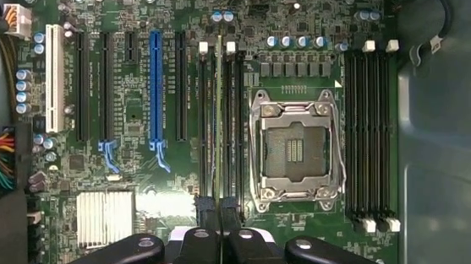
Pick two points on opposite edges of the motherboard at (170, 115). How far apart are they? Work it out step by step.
Actual size ~ 31.6 cm
Opposite edges: (21, 116), (393, 114)
Size in the image = sqrt((393 - 21)**2 + (116 - 114)**2) = 372 px
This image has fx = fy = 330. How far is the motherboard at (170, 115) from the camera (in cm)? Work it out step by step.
Distance = focal length * actual size / size in the image = 330 * 31.6 / 372 = 28.0 cm
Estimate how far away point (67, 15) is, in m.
0.278
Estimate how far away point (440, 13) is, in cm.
23.8
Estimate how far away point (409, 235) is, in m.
0.276
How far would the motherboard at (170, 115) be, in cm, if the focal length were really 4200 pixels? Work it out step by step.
Distance = focal length * actual size / size in the image = 4200 * 31.6 / 372 = 356.8 cm
